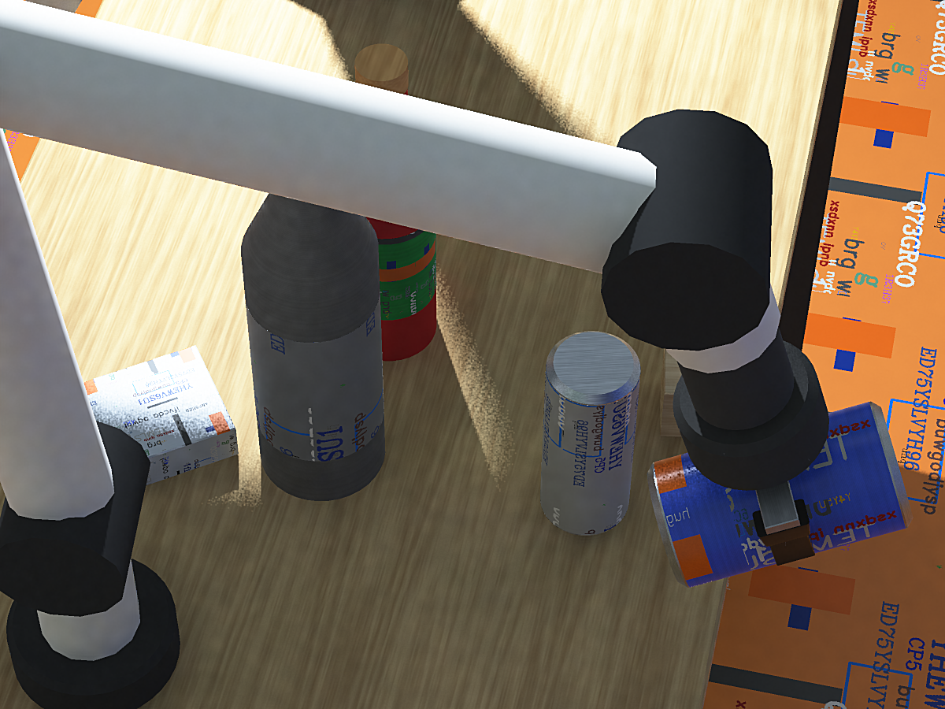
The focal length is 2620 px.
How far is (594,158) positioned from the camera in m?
1.136

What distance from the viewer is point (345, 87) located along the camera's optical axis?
1131 mm

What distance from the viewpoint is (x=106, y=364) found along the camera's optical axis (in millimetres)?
1634

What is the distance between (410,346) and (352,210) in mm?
495

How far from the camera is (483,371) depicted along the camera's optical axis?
163.2 centimetres

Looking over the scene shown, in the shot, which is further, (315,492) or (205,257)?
(205,257)

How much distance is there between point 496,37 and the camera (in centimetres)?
181.8

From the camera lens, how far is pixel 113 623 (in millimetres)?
1439

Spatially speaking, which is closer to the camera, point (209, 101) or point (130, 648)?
point (209, 101)

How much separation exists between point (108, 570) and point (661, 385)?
1.342ft

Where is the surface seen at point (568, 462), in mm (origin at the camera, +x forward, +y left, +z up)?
(1497, -55, -61)

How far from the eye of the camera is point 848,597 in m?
2.284

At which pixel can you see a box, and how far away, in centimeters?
[167,412], 157.7 centimeters

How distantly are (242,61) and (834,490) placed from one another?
37.4 cm

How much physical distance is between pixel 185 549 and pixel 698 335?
1.610ft

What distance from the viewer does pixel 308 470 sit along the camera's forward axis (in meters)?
1.546

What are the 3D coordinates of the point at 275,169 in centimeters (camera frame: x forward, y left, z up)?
(112.3, 8.4, 7.9)

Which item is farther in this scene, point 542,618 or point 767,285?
point 542,618
